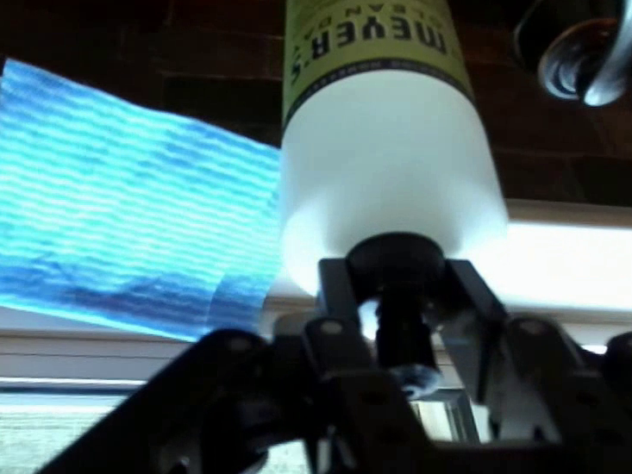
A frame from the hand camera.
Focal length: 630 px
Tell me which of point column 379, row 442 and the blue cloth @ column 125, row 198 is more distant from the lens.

blue cloth @ column 125, row 198

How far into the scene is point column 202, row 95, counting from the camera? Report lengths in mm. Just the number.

397

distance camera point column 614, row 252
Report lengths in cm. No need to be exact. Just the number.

38

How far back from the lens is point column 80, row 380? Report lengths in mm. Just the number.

357

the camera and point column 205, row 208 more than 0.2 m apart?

Yes

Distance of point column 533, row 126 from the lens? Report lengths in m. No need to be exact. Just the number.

0.45

